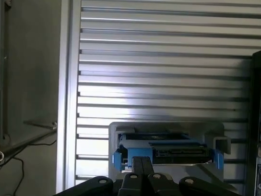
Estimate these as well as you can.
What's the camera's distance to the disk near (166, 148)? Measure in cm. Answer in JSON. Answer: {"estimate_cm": 21}
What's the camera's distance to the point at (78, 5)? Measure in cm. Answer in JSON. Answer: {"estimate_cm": 36}
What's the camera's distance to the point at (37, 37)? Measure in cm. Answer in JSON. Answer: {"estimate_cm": 118}
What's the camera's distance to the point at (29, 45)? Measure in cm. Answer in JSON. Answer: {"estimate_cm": 118}
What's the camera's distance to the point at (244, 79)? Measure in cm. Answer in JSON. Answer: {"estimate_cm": 36}
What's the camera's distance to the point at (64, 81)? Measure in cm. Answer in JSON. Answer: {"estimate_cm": 35}
